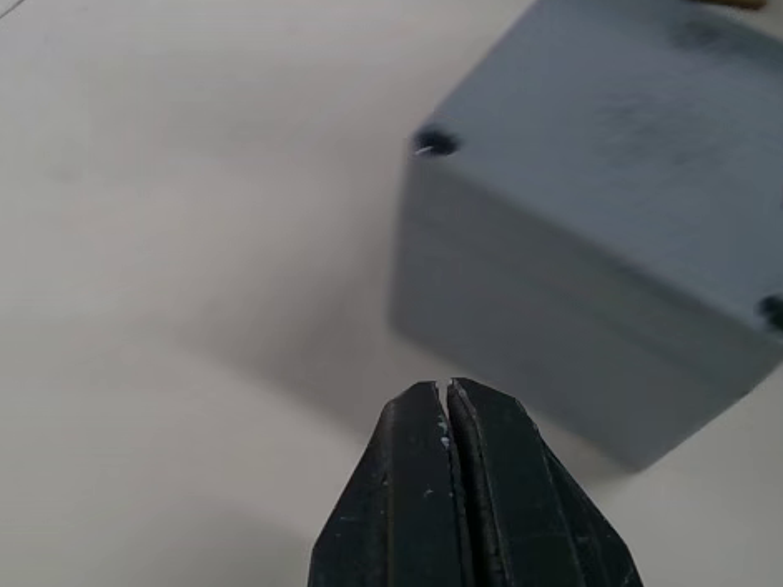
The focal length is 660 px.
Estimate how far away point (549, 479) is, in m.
0.068
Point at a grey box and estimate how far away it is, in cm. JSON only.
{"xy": [630, 192], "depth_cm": 11.0}
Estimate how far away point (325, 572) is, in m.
0.061
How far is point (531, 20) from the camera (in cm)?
13.6
